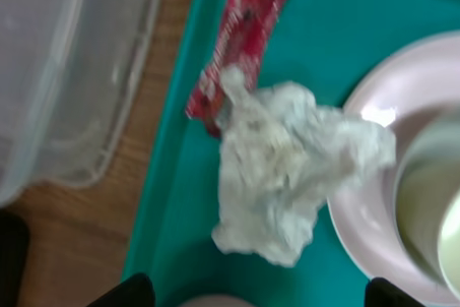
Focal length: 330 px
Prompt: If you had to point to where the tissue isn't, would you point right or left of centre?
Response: left

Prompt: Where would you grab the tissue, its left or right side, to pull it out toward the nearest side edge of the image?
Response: right

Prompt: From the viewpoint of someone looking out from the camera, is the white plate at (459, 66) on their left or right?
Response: right

